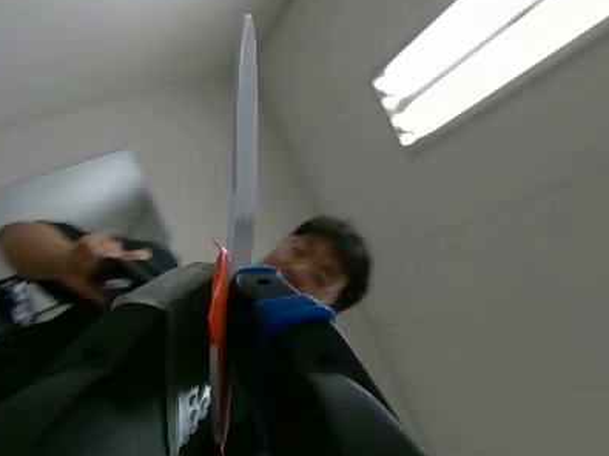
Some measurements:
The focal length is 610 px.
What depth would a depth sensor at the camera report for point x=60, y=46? 1.78 m
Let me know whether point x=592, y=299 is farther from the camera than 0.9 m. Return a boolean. true
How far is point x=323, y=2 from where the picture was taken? 1.93 m
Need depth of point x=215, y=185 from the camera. 2.39 m
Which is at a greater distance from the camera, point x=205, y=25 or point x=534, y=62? point x=205, y=25
